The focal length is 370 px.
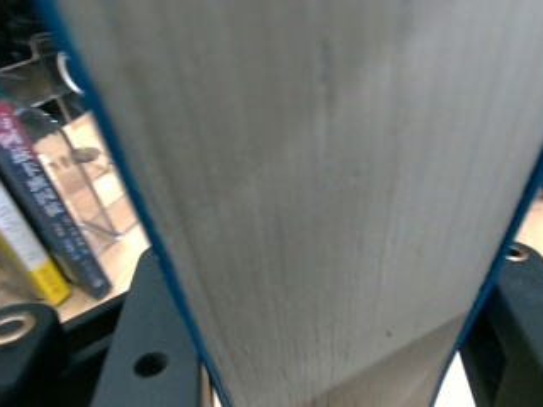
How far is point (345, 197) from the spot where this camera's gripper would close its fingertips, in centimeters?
6.9

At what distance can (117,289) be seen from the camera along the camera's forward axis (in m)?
0.300

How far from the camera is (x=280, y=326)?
0.054m

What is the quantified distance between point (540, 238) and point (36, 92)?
48.6 centimetres

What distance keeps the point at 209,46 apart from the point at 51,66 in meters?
0.411

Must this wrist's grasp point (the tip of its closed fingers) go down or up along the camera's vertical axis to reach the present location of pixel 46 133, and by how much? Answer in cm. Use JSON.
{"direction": "up", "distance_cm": 5.5}

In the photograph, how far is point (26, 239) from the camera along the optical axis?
254 mm

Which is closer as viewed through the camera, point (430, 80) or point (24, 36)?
point (430, 80)

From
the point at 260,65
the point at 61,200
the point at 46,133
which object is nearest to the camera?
the point at 260,65

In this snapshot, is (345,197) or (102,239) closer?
(345,197)

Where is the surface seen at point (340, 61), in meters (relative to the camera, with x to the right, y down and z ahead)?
(0.006, -0.013, 0.033)

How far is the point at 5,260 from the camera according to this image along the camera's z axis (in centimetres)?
26.8

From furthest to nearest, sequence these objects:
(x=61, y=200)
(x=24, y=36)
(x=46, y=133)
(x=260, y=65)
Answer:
(x=24, y=36)
(x=46, y=133)
(x=61, y=200)
(x=260, y=65)

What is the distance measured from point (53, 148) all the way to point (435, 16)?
1.045 feet

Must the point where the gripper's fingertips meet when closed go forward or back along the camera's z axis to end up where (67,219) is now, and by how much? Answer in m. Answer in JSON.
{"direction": "forward", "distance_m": 0.137}

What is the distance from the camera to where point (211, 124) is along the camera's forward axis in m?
0.035

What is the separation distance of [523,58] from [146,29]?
3.6 centimetres

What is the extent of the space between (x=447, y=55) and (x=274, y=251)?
28 millimetres

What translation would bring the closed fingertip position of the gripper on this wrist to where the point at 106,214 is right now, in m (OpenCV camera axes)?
(-0.159, 0.007, 0.217)

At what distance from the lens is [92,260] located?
274 mm

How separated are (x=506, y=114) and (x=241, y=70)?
0.099 ft

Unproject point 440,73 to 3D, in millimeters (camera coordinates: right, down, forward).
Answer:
(17, -13, 36)

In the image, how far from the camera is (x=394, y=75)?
3.5cm

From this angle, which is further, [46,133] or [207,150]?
[46,133]

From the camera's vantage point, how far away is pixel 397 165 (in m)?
0.041

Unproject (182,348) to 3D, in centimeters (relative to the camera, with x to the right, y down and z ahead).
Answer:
(-1.4, 2.3, 5.9)

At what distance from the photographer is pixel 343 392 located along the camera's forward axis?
0.230 ft
